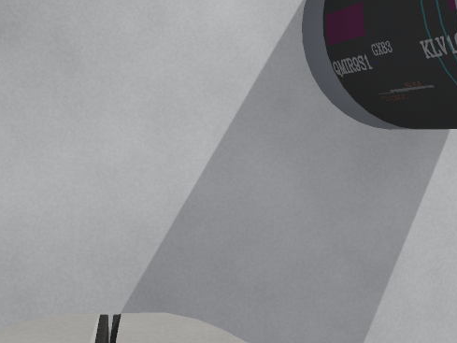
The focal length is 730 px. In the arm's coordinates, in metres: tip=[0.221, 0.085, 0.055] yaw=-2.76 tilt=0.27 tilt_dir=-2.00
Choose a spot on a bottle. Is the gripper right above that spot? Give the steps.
Bottle: at (443, 17)
Spot straight below the gripper: (84, 280)
Error right in the image ≈ 0.066 m
Error up in the image ≈ 0.062 m
Image right, in the arm's axes = (cos(yaw), sin(yaw)) = (cos(-2.76), sin(-2.76)) = (-0.928, -0.372)
Image up, in the arm's axes = (-sin(yaw), cos(yaw)) = (0.372, -0.928)
Move = error right · image right + error up · image up = 0.066 · (-0.928, -0.372) + 0.062 · (0.372, -0.928) = (-0.038, -0.082) m
Target = tip + move = (0.221, 0.085) + (-0.038, -0.082) = (0.183, 0.003) m
Distance to move = √((-0.038)² + (-0.082)²) = 0.090 m
Lined up (within 0.02 m)? 0.090 ≥ 0.02, so no
